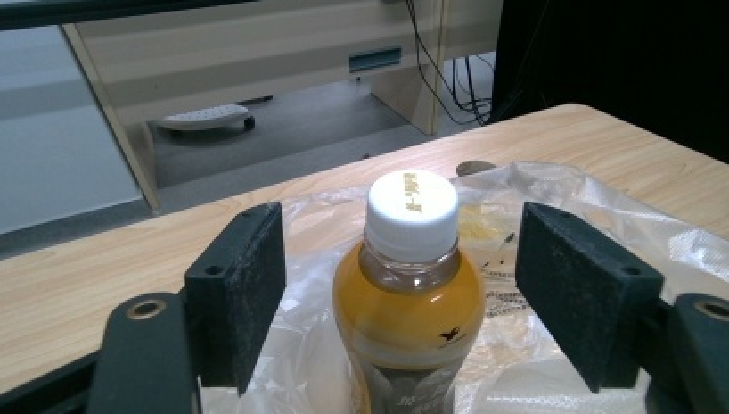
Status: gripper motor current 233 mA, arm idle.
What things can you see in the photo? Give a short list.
Bottle, plastic bag, wooden table, gripper fingers, cables
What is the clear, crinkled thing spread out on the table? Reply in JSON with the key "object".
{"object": "plastic bag"}
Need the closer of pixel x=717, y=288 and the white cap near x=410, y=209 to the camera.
the white cap near x=410, y=209
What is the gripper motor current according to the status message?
233 mA
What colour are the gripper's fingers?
Black
